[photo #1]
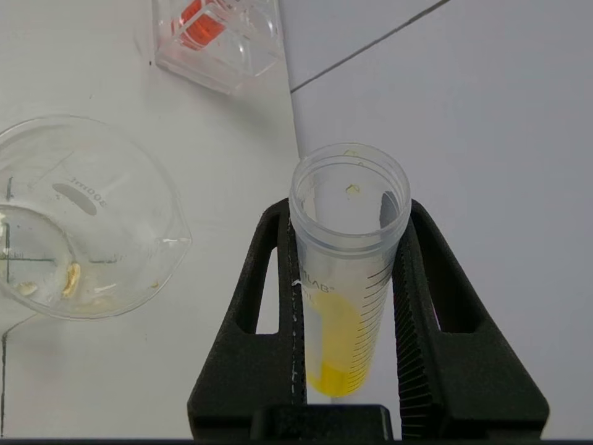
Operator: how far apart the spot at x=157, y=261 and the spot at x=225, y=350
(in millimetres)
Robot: 218 mm.
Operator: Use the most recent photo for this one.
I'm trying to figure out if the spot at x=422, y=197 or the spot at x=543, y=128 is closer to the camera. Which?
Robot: The spot at x=543, y=128.
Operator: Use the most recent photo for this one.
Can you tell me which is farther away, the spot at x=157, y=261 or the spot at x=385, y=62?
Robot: The spot at x=385, y=62.
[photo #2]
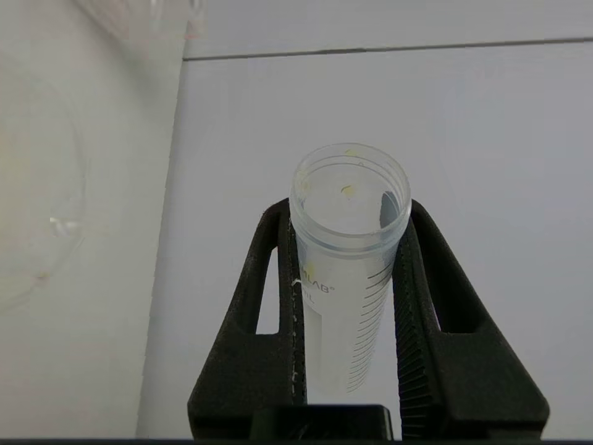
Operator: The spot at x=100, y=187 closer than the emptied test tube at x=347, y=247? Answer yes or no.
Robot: No.
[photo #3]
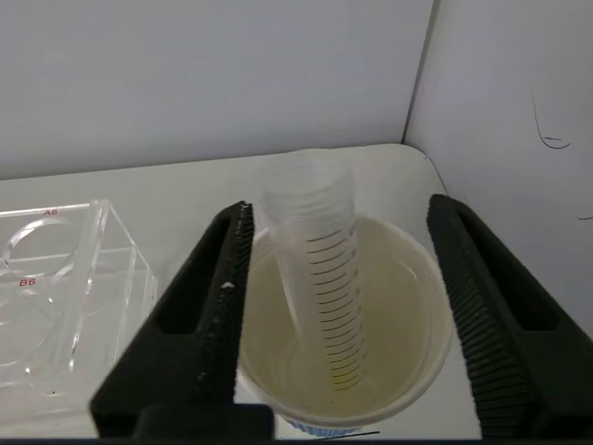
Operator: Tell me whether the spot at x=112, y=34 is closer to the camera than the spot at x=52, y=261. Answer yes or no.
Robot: No.
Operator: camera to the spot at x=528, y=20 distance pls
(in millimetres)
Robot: 172 mm.
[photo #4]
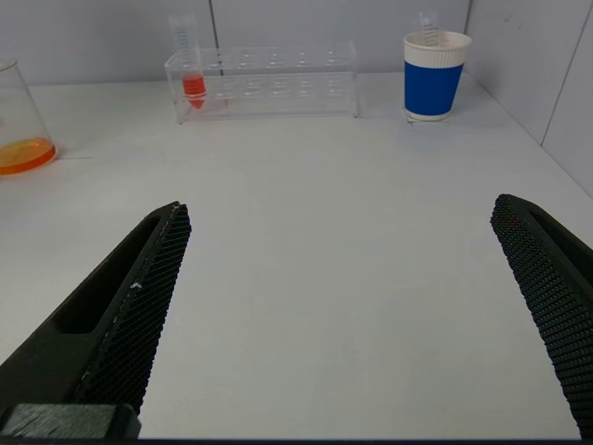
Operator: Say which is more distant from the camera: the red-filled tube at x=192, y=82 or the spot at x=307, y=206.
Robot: The red-filled tube at x=192, y=82.
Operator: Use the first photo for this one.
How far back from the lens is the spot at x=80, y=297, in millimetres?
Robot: 241 mm.
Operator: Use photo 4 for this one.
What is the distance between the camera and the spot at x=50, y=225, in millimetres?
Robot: 369 mm.
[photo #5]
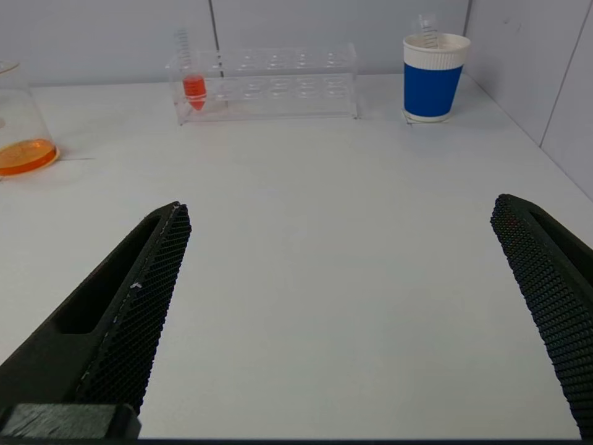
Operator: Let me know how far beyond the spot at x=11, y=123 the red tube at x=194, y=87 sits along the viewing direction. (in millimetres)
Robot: 98 mm.
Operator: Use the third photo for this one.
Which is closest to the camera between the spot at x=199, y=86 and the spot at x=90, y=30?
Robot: The spot at x=90, y=30.
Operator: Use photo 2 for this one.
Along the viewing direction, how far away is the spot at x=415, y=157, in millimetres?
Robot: 375 mm.
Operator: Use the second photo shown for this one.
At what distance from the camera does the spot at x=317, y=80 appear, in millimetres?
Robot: 410 mm.
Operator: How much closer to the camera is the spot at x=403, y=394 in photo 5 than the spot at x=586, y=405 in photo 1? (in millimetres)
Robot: 44 mm.
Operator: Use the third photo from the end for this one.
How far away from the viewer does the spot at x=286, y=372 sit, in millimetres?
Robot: 139 mm.
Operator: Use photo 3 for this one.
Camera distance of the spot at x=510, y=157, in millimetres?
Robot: 197 mm.
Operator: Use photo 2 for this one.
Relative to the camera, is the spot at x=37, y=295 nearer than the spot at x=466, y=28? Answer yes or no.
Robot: Yes.
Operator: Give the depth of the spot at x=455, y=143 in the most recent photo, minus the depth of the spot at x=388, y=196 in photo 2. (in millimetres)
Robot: 307 mm.
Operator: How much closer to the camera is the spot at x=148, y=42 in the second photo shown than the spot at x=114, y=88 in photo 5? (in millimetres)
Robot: 287 mm.
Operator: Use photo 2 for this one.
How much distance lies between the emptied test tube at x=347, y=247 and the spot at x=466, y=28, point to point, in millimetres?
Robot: 349 mm.
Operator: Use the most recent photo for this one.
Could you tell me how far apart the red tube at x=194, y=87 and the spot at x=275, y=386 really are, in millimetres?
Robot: 412 mm.
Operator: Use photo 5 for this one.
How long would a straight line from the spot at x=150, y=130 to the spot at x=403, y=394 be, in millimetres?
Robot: 449 mm.
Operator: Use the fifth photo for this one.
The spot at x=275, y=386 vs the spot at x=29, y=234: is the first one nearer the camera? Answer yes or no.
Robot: Yes.
